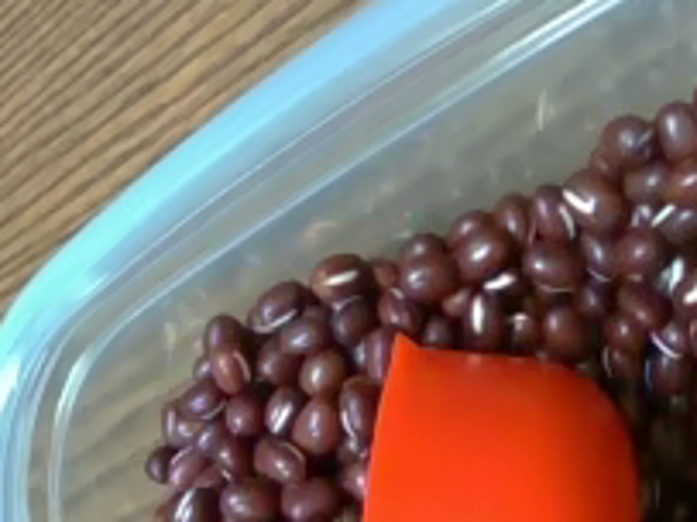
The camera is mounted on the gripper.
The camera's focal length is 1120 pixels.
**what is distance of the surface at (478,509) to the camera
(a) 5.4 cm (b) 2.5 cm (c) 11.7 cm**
(c)

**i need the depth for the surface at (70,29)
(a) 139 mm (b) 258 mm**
(b)

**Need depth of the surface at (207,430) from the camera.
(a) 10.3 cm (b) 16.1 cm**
(b)

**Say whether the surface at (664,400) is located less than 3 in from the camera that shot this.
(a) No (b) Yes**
(a)

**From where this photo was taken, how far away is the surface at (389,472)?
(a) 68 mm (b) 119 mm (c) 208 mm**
(b)

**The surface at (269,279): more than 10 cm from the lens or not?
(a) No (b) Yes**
(b)

